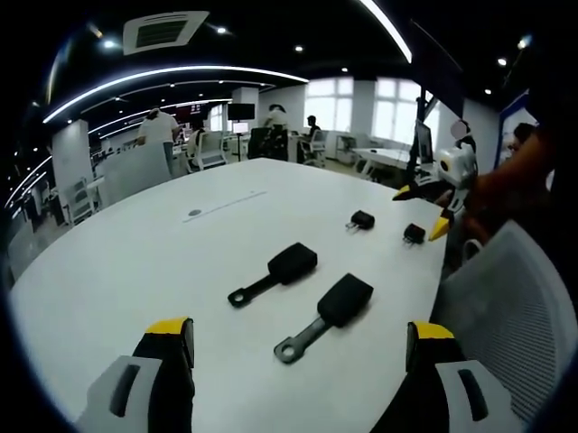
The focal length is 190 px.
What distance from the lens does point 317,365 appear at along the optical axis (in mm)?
180

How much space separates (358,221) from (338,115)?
485.2 centimetres

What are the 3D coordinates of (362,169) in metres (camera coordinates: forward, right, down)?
(2.334, 0.844, -0.815)

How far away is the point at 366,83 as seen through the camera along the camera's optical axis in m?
3.349

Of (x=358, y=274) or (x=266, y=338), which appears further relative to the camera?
(x=358, y=274)

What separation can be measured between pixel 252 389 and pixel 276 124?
10.224 ft

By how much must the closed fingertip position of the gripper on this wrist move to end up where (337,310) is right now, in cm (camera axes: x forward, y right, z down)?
(10.6, 4.5, 4.2)

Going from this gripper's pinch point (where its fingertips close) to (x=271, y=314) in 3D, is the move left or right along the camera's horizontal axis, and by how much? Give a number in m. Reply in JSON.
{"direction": "left", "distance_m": 0.041}

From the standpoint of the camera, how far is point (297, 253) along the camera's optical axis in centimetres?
31.5

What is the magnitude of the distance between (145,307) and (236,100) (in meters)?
6.868

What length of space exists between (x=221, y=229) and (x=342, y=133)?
4.671 metres

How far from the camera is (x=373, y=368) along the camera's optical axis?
0.170 m

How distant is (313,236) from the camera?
41.0 cm

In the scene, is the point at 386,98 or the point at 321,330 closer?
the point at 321,330

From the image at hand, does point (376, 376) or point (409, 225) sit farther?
point (409, 225)

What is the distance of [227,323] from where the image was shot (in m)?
0.224

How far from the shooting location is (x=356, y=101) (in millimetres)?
3727

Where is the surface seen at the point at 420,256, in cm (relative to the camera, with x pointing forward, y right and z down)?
(34.9, 26.2, 5.5)

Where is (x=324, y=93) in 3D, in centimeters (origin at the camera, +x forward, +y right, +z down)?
(416.2, 70.3, -371.9)

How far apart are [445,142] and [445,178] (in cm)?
393.1

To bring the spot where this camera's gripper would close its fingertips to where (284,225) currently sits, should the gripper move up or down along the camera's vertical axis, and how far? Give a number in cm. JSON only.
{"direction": "up", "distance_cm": 7.2}

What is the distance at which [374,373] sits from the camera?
163mm

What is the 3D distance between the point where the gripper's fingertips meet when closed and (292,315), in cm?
14.0

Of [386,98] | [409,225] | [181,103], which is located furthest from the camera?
[181,103]

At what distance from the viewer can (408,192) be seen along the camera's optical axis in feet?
1.074

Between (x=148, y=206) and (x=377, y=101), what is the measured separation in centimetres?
472.5

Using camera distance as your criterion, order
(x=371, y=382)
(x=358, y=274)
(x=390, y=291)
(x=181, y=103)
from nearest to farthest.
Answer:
(x=371, y=382) < (x=390, y=291) < (x=358, y=274) < (x=181, y=103)
